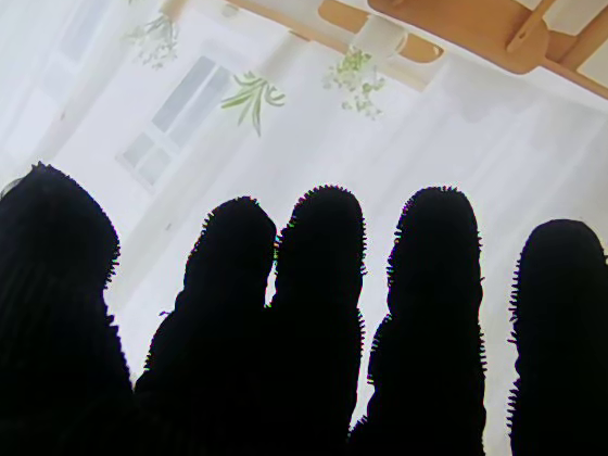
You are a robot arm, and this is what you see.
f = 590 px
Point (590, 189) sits 42.6 cm from the camera.
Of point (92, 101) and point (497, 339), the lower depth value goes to point (497, 339).
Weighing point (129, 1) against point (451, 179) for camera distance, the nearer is point (451, 179).
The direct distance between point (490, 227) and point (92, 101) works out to 50.9 cm.
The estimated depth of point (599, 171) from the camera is 42.7 cm.
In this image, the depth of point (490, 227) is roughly 44.6 cm.
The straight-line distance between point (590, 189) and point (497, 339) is 12.4 cm.
